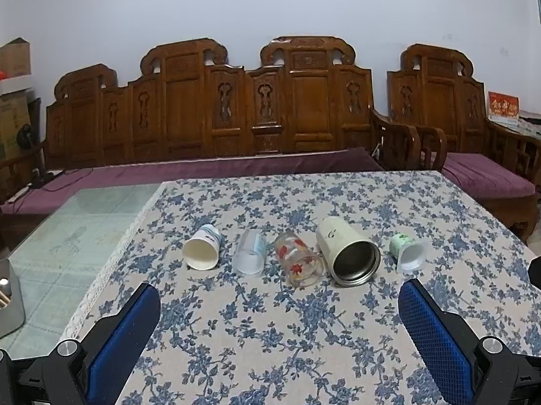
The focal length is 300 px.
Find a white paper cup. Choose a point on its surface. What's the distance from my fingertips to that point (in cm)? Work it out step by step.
Where the fingertips would meet: pixel (279, 277), depth ≈ 13.1 cm
White paper cup: pixel (203, 247), depth ≈ 53.9 cm
Ahead = object depth - fingertip depth = 53.9 - 13.1 = 40.8 cm
Right of the fingertips ≈ -14.3 cm
Down from the fingertips ≈ 5.3 cm
Distance = sqrt(ahead^2 + right^2 + down^2) = sqrt(40.8^2 + (-14.3)^2 + 5.3^2) = 43.6 cm
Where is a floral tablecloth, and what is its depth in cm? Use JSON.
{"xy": [281, 354], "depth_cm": 37.6}
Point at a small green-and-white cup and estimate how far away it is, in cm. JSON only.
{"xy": [408, 252], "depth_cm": 53.1}
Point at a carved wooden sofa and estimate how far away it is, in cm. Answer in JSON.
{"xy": [232, 113], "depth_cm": 156.2}
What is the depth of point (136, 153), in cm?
160.0
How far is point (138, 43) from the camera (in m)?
1.452
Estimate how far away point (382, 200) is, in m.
0.793
